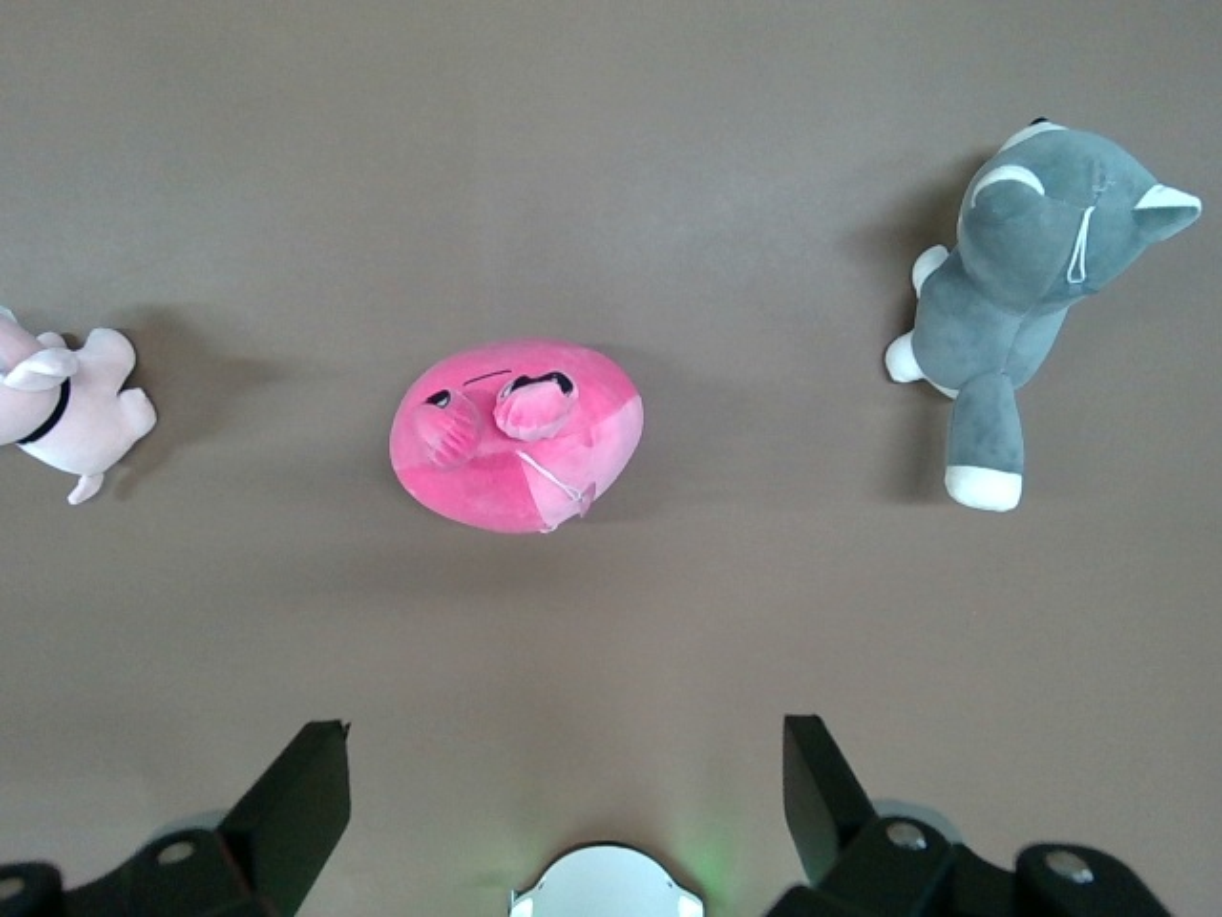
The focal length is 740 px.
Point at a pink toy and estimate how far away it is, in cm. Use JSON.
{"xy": [516, 430], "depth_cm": 45.1}
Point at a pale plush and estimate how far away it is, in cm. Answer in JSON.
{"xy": [69, 415], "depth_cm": 56.8}
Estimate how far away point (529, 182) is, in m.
0.600
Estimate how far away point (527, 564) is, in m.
0.663
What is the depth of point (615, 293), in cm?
61.6
